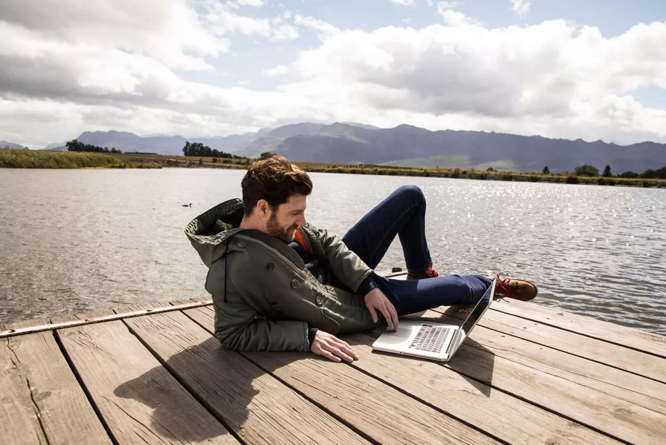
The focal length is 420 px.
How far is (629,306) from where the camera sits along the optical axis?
9875 mm

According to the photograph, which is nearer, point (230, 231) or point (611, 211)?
point (230, 231)

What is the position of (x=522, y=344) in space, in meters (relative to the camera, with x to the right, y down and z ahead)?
(1.71, 1.10, 3.76)

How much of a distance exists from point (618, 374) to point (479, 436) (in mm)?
1621

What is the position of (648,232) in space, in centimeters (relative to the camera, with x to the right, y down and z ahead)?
(1785, 54, 2359)

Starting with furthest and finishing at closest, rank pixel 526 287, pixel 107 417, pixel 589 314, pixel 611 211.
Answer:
1. pixel 611 211
2. pixel 589 314
3. pixel 526 287
4. pixel 107 417

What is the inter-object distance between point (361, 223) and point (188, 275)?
24.8 feet

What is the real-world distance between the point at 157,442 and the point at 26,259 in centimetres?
1139

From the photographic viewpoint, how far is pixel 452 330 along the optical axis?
3.80m

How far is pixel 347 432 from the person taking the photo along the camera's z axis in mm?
2355

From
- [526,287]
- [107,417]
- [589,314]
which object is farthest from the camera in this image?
[589,314]

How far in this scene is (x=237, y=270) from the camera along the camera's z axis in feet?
9.81

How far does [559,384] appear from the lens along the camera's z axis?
2.99 metres

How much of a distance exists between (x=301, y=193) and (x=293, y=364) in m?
1.29

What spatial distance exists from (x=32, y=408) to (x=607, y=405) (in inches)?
143

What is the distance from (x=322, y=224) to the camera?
20266 millimetres

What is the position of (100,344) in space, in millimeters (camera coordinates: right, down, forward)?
(-1969, 1030, 3535)

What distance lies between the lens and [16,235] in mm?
13812

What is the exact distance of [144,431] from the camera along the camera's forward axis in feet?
7.65

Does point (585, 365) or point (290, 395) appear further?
point (585, 365)

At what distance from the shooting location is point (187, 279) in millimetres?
10289

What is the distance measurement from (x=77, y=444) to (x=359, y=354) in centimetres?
196

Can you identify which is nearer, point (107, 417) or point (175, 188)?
point (107, 417)
